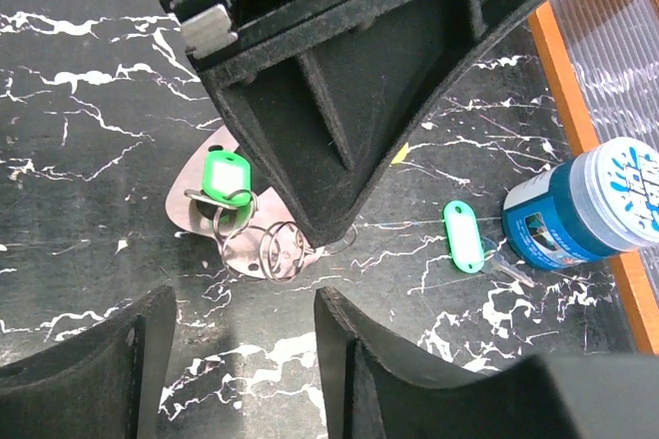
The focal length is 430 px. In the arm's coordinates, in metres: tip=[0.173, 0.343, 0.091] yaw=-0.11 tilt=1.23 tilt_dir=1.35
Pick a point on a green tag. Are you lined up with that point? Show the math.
Green tag: pixel (459, 219)
Going straight down, the gripper lands at: (206, 327)
Gap right in the image ≈ 0.162 m
Gap up in the image ≈ 0.074 m
Image right, in the arm's axes = (cos(yaw), sin(yaw)) = (cos(-0.11), sin(-0.11)) = (0.994, -0.110)
Image up, in the arm's axes = (-sin(yaw), cos(yaw)) = (0.110, 0.994)
Move = gap right × image right + gap up × image up = 0.162 × (0.994, -0.110) + 0.074 × (0.110, 0.994) = (0.169, 0.056) m
Goal = tip + move = (0.173, 0.343) + (0.169, 0.056) = (0.342, 0.399) m
Distance to move = √(0.169² + 0.056²) = 0.178 m
Lined up (within 0.02 m)? 0.178 ≥ 0.02, so no
